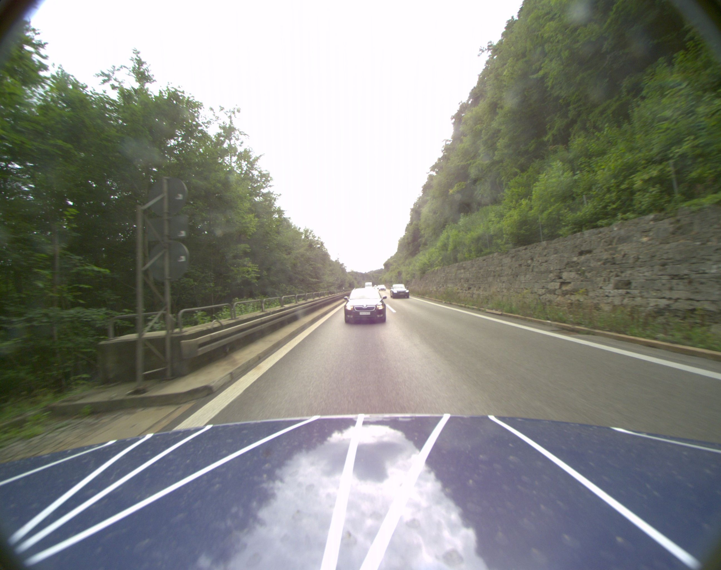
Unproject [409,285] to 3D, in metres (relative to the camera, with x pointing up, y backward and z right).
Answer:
(0.47, -47.37, 8.87)

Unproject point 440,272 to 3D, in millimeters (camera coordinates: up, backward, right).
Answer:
(1619, -26844, 8348)

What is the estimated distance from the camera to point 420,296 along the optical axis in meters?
30.3

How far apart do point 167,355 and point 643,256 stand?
37.5 feet

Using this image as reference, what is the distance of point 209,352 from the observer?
4.79 m

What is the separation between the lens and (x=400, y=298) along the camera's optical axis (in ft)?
92.1

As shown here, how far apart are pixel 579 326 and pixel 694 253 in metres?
2.94

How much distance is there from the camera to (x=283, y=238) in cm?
2586

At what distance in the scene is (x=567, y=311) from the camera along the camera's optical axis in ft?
28.7

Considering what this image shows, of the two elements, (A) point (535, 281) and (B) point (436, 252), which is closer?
(A) point (535, 281)

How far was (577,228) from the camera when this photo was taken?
9824 mm

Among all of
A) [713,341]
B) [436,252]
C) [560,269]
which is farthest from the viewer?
[436,252]

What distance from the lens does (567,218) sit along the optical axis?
1091 centimetres

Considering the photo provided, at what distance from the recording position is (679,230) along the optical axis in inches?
244

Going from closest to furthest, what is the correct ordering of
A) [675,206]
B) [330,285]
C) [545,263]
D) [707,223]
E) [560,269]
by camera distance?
[707,223] → [675,206] → [560,269] → [545,263] → [330,285]

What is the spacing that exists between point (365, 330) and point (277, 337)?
311cm

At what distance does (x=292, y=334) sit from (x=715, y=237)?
424 inches

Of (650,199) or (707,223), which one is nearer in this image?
(707,223)

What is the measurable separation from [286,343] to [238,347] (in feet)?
5.35

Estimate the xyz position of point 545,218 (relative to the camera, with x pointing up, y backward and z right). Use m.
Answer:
(3.13, -11.50, 8.35)

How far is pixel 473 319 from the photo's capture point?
37.1 feet

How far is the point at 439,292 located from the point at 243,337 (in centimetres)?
2207

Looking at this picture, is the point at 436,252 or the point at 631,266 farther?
the point at 436,252
